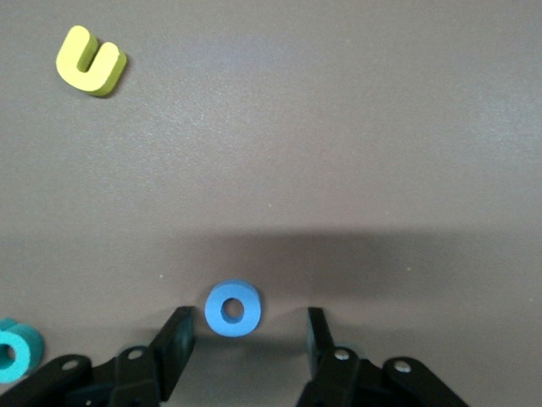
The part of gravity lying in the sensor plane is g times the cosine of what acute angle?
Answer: 88 deg
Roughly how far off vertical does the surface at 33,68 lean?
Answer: 90 deg
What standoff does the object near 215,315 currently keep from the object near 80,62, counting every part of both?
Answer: 9.8 centimetres
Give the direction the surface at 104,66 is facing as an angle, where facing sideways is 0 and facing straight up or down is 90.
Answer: 89 deg
